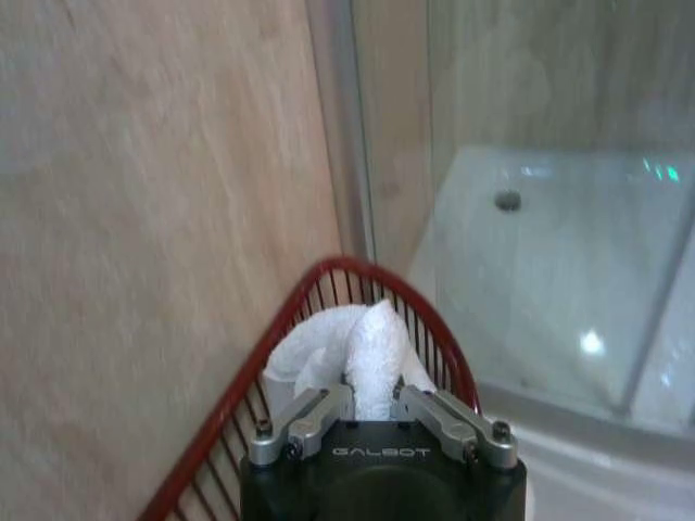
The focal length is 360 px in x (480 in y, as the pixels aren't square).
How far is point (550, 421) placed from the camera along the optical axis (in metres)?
0.485

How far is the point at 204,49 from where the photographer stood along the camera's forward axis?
10.70 inches

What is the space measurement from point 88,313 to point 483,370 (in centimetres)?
45.4

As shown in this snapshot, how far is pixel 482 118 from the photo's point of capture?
0.359 meters

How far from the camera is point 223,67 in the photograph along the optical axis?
290mm

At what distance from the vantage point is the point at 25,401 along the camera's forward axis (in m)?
0.193

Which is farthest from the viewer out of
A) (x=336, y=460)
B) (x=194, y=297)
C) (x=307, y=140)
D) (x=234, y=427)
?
(x=307, y=140)

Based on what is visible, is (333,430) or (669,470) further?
(669,470)

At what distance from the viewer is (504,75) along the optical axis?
13.23 inches

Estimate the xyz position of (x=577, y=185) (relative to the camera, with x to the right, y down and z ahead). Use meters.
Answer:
(0.221, -0.056, 0.351)

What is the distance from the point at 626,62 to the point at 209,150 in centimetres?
35.2

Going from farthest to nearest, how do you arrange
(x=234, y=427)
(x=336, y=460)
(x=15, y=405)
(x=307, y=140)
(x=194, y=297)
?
(x=307, y=140) → (x=234, y=427) → (x=194, y=297) → (x=15, y=405) → (x=336, y=460)

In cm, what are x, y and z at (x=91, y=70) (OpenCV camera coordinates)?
(-15.3, -8.3, 20.3)

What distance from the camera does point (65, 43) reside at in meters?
0.191

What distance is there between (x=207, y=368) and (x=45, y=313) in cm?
13.3

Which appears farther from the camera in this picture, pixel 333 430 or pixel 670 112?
pixel 670 112

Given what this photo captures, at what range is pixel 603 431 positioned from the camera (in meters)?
0.458

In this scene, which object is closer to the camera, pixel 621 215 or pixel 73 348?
pixel 73 348

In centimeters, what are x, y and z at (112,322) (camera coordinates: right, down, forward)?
(-16.1, 3.1, 23.1)

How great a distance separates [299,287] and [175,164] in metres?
0.190

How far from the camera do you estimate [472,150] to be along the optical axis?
0.376 m

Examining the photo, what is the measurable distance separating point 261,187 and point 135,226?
0.429ft

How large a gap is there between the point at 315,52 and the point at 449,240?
22.2 centimetres
